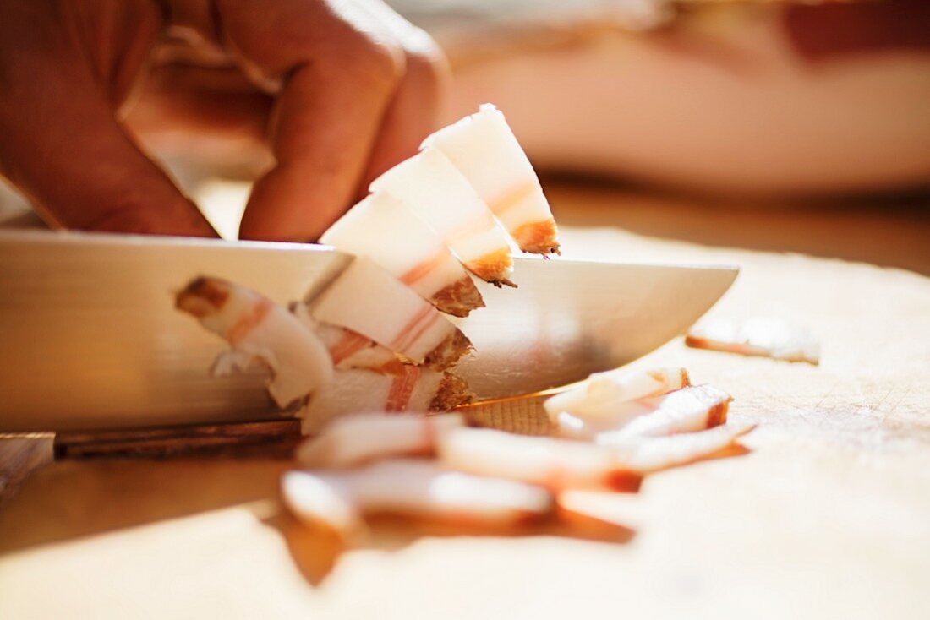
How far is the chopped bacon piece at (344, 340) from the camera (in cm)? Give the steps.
Endpoints: (290, 309), (403, 371)
Physical size: about 2.7 cm
Apparent size = sqrt((403 - 290)^2 + (371 - 309)^2) = 129 px
Focal length: about 1180 px
Distance from the camera = focal length * physical size / apparent size = 1180 * 2.7 / 129 = 24.7 cm
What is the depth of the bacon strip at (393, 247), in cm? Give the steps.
Endpoints: (338, 221), (485, 305)
Physical size: about 3.6 cm
Apparent size = sqrt((485 - 338)^2 + (305 - 221)^2) = 169 px
Distance from the camera = focal length * physical size / apparent size = 1180 * 3.6 / 169 = 25.1 cm
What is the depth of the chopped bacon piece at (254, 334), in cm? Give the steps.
Endpoints: (199, 276), (317, 390)
Physical size: about 3.4 cm
Apparent size = sqrt((317 - 199)^2 + (390 - 276)^2) = 164 px
Distance from the camera = focal length * physical size / apparent size = 1180 * 3.4 / 164 = 24.5 cm
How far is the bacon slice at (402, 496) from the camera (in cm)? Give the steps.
Endpoints: (284, 503), (550, 491)
Physical size: about 4.9 cm
Apparent size = sqrt((550 - 284)^2 + (503 - 491)^2) = 266 px
Distance from the camera = focal length * physical size / apparent size = 1180 * 4.9 / 266 = 21.7 cm
